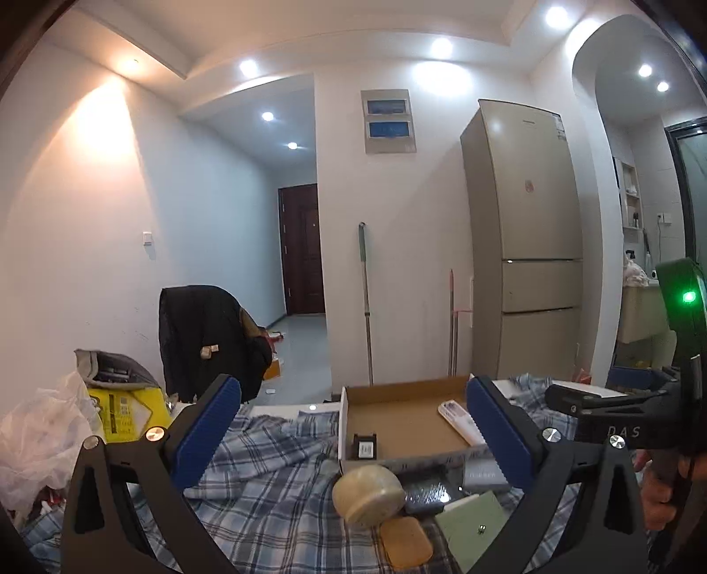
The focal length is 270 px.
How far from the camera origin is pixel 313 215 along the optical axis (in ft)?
13.893

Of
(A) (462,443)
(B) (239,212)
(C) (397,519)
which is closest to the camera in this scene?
(C) (397,519)

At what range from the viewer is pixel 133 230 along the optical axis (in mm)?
1371

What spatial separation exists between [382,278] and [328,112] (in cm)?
119.8

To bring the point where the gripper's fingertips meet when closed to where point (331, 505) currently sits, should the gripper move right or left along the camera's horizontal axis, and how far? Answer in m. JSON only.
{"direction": "left", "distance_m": 0.027}

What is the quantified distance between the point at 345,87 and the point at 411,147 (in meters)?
0.667

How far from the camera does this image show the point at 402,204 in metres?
1.586

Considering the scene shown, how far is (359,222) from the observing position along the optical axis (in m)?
1.631

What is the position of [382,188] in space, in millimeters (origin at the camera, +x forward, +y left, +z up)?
(1583, -181, 680)

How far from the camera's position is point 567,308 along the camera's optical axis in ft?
3.597

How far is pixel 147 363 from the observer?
1.474 meters

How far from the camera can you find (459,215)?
1554mm

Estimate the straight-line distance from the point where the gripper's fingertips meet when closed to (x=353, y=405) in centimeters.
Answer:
37.5

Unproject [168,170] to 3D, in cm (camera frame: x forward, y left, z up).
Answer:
(166.3, 152.6, 104.8)

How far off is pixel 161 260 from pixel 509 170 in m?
2.339

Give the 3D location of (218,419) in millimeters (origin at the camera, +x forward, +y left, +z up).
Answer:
(82, 48, -44)

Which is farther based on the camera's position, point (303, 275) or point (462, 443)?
point (303, 275)

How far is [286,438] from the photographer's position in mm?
374

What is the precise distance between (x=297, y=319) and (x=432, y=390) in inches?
158.52

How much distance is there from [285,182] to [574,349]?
14.754 feet

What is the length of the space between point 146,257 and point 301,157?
279.6 cm

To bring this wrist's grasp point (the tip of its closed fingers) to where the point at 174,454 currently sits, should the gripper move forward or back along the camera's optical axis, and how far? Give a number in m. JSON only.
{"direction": "back", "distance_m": 0.075}

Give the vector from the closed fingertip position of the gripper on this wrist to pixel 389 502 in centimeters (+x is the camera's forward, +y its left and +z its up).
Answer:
(7.7, -3.5, -16.3)

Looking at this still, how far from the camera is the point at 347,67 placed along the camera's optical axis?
143.7cm

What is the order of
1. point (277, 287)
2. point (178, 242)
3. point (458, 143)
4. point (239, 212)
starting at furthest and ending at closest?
point (277, 287) → point (239, 212) → point (178, 242) → point (458, 143)

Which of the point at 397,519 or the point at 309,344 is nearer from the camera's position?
the point at 397,519

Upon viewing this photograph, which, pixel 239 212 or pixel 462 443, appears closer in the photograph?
pixel 462 443
